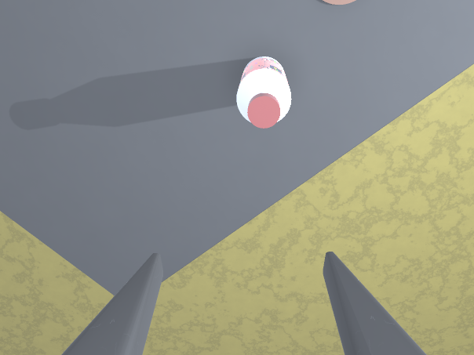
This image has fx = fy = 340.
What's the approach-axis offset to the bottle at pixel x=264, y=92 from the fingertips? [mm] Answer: About 220 mm, forward only.
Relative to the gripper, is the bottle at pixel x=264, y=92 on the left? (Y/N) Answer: N
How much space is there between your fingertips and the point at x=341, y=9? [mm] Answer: I estimate 382 mm.
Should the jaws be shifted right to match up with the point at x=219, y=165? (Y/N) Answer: N
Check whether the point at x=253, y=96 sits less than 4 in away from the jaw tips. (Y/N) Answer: N
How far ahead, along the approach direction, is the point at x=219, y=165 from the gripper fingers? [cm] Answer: Looks like 34.6 cm.
